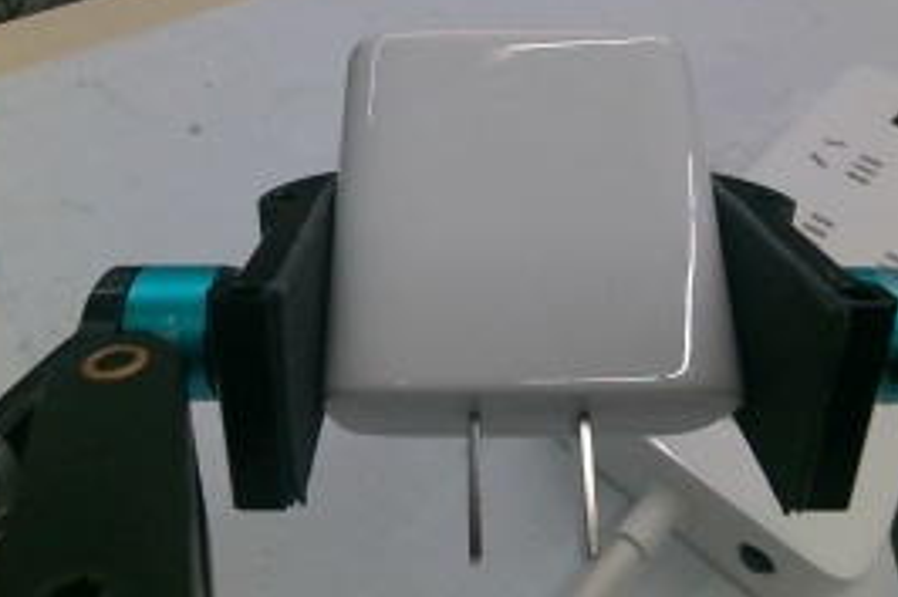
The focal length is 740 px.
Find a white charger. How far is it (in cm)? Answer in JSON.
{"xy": [528, 322], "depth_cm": 8.7}
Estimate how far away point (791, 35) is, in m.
0.382
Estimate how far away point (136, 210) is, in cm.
28.3
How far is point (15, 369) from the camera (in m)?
0.232
